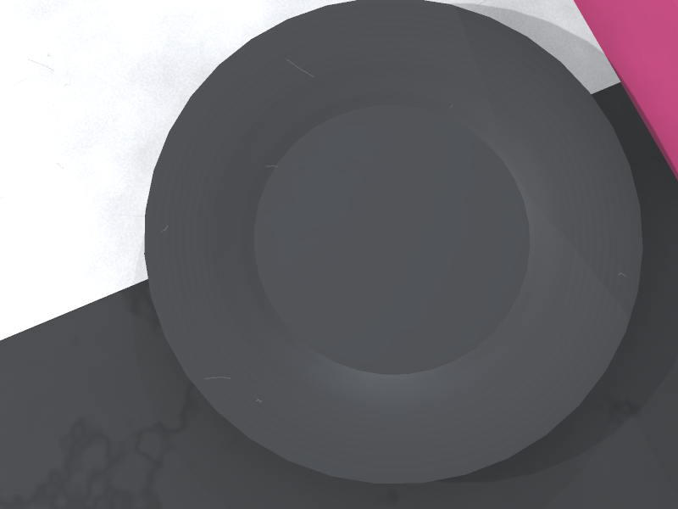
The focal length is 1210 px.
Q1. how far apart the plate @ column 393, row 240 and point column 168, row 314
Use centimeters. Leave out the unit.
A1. 8.7

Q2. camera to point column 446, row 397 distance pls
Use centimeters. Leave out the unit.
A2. 43.2

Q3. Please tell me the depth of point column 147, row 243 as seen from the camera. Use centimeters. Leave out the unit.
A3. 43.8

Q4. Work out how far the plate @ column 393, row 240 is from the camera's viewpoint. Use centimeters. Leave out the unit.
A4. 44.9

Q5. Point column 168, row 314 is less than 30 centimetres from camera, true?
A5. No

